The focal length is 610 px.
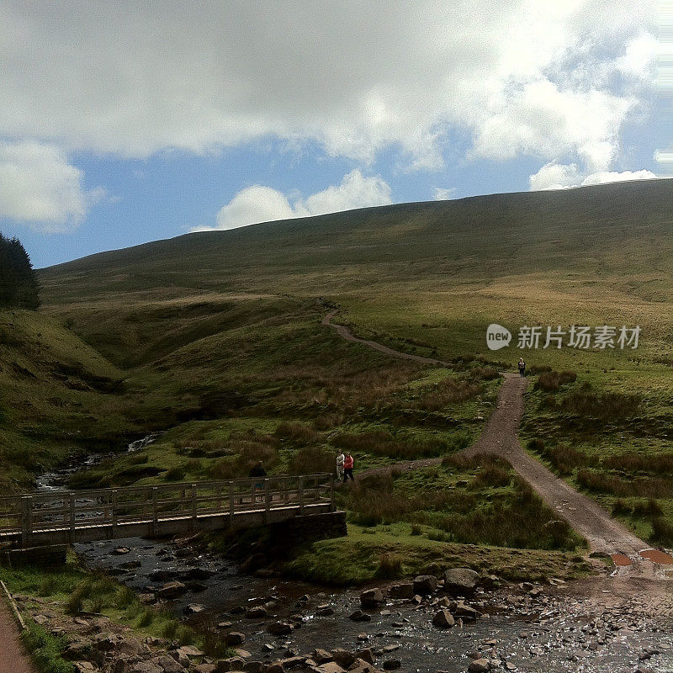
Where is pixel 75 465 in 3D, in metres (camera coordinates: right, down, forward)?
(-20.00, 9.89, 46.72)

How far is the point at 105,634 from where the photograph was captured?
14148 mm

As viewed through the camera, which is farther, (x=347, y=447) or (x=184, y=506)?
(x=347, y=447)

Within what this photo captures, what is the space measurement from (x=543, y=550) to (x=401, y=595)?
249 inches

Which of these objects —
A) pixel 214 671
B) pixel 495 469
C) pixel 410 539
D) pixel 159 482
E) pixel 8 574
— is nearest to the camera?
pixel 214 671

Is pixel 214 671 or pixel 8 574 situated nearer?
pixel 214 671

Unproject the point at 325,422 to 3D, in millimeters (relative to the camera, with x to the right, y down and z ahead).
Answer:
(-857, 6506, 46031)

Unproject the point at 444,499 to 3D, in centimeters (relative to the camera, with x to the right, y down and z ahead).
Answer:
(499, 752, 2817)

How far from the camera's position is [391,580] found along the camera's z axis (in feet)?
67.0

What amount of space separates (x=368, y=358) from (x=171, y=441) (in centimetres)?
2468

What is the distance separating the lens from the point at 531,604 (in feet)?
58.9

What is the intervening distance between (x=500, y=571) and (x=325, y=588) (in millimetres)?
5865

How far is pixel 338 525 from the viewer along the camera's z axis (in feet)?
82.0

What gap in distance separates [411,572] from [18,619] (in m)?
11.8

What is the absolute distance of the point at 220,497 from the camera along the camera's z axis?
941 inches

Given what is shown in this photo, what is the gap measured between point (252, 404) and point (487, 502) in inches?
1365

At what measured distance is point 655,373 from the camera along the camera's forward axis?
44688 mm

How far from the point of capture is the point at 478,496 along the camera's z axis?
91.2ft

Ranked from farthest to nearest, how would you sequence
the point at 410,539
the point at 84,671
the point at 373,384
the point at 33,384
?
1. the point at 33,384
2. the point at 373,384
3. the point at 410,539
4. the point at 84,671

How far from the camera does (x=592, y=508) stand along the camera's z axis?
25672mm

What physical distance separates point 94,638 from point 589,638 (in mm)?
12055

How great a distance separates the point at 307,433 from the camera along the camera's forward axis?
4388cm

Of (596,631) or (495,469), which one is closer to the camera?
(596,631)
